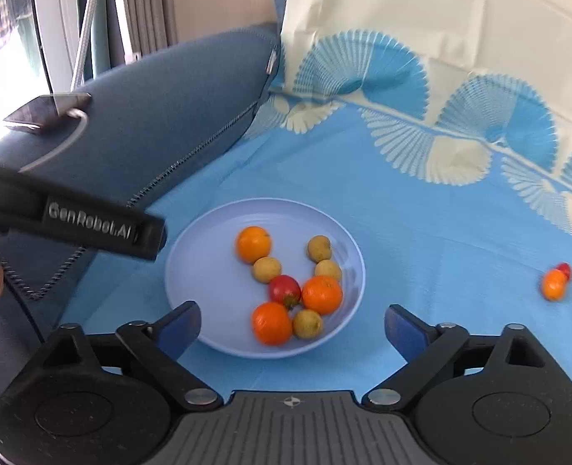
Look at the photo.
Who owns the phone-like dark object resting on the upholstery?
Can't tell from the photo.

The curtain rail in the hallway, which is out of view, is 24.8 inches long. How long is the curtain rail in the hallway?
The hallway curtain rail is 24.8 inches long.

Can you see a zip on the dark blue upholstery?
Yes, a zip runs along the dark blue upholstery.

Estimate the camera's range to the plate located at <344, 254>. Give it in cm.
31.6

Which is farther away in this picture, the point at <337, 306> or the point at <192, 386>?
point at <337, 306>

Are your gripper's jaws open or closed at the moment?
My gripper's jaws are open, with a wide gap between them.

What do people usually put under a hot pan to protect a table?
A trivet or heat mat.

